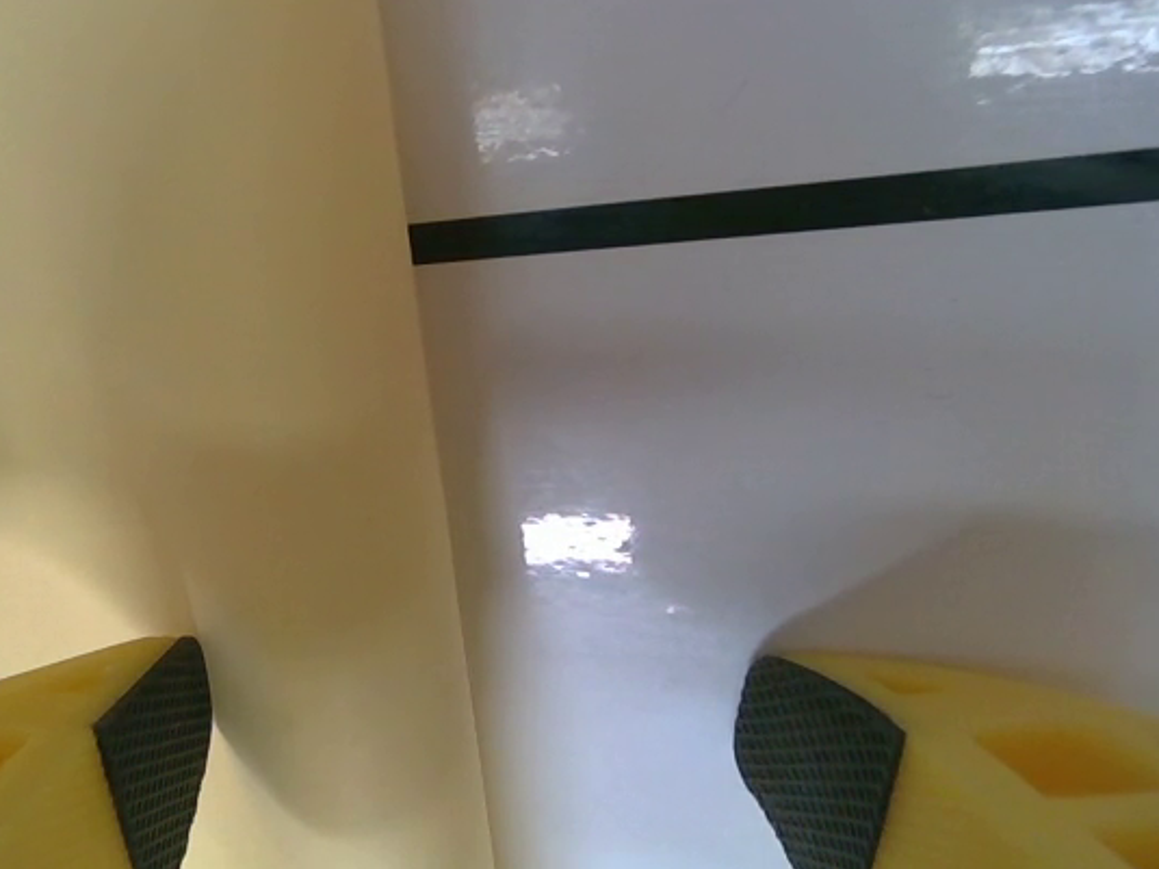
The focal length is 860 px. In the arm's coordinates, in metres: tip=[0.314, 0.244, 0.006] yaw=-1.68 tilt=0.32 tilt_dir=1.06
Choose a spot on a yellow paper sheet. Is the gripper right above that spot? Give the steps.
Yellow paper sheet: pixel (92, 200)
Where the gripper would land: (492, 676)
Gap right in the picture ≈ -0.036 m
Gap up in the picture ≈ 0.052 m
Picture right, in the arm's axes = (cos(yaw), sin(yaw)) = (cos(-1.68), sin(-1.68)) = (-0.109, -0.994)
Picture up, in the arm's axes = (-sin(yaw), cos(yaw)) = (0.994, -0.109)
Move = gap right * picture right + gap up * picture up = -0.036 * (-0.109, -0.994) + 0.052 * (0.994, -0.109) = (0.056, 0.030) m
New position = tip + move = (0.314, 0.244) + (0.056, 0.030) = (0.370, 0.274) m
Length of the move = sqrt(0.056^2 + 0.030^2) = 0.064 m
Lined up (within 0.02 m)? 0.064 >= 0.02, so no
